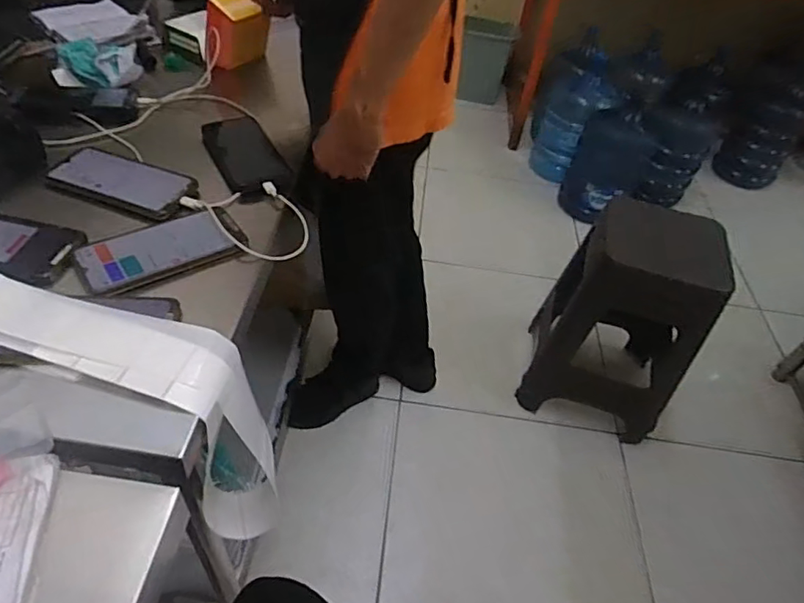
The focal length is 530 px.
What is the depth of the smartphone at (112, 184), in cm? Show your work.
Opposite edges: (50, 169), (181, 208)
True span across the line of sight ≈ 16.8 cm
Apparent span = √((181 - 50)² + (208 - 169)²) = 137 px
Distance from the camera = focal length × true span / apparent span = 530 × 16.8 / 137 = 65.0 cm
